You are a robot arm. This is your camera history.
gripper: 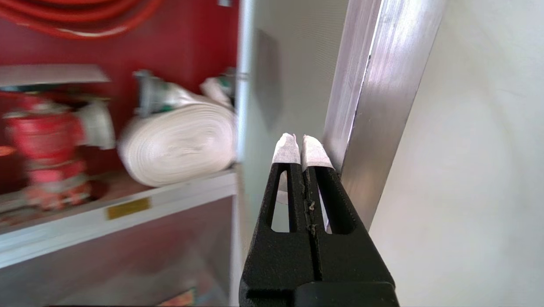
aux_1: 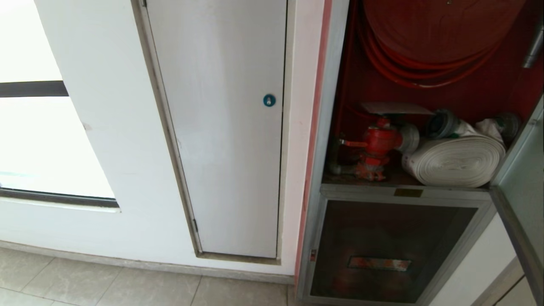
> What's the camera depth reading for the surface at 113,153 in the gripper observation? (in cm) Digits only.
73.2
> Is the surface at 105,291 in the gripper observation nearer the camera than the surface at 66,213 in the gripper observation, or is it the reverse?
surface at 66,213 in the gripper observation
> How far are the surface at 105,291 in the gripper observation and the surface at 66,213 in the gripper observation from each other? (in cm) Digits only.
25.8
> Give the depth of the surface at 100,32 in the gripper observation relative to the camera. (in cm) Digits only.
55.7
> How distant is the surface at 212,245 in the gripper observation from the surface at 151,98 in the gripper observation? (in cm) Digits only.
48.1
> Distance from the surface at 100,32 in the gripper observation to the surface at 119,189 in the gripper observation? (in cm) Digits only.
34.3
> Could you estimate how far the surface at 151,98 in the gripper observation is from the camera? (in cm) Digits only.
61.5
